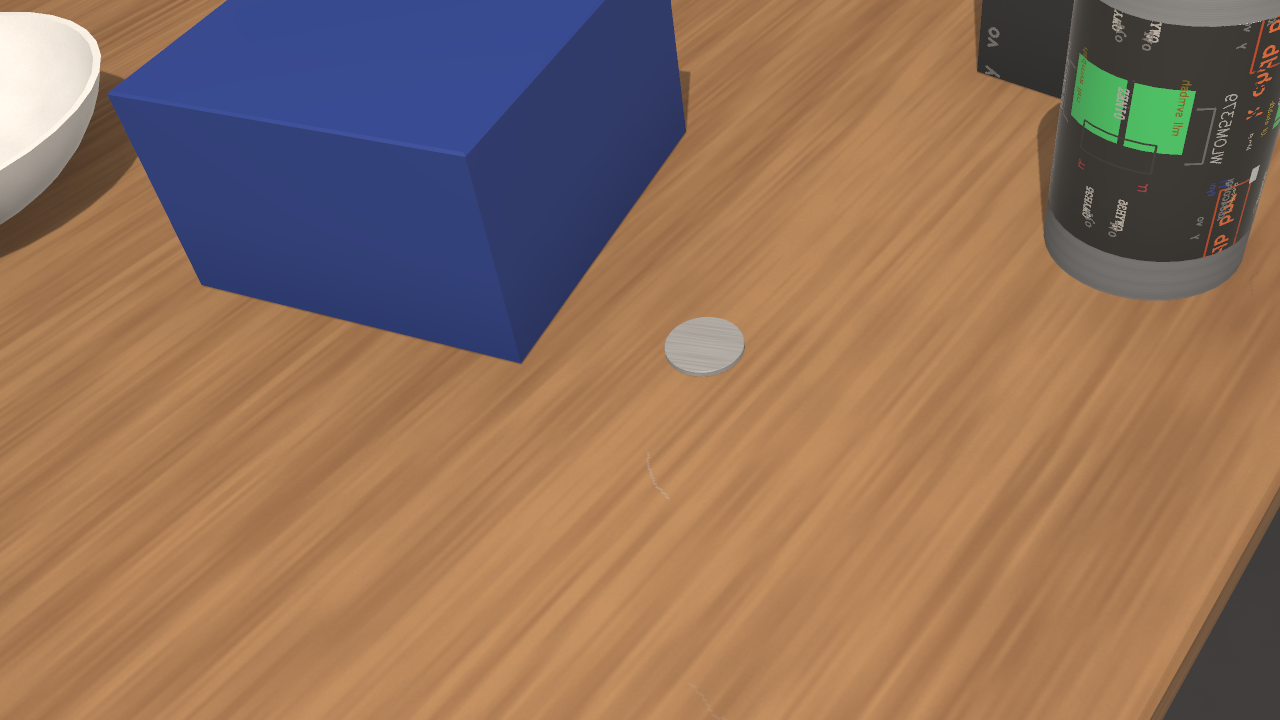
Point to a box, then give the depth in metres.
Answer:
(408,153), 0.330 metres

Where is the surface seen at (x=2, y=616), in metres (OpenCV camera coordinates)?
(-0.173, 0.070, 0.330)

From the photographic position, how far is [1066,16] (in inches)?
16.47

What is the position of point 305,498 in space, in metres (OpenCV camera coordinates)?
(-0.095, 0.040, 0.347)

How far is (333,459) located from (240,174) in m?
0.09

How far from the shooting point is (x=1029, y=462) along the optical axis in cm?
32.4

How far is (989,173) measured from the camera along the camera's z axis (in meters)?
0.41

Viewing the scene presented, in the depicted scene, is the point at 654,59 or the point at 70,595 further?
the point at 654,59

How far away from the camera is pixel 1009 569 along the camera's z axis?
0.30m

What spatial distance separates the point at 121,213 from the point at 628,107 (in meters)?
0.20

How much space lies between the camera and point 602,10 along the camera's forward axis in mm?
374

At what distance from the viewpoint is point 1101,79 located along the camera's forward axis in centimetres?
32.5

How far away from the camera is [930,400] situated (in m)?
0.34

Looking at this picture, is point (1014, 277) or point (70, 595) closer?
point (70, 595)

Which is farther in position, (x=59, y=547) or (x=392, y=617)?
(x=59, y=547)

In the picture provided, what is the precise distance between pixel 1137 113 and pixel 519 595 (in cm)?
20.6

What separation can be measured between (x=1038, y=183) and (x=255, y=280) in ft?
0.87

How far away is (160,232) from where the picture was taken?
0.45 metres
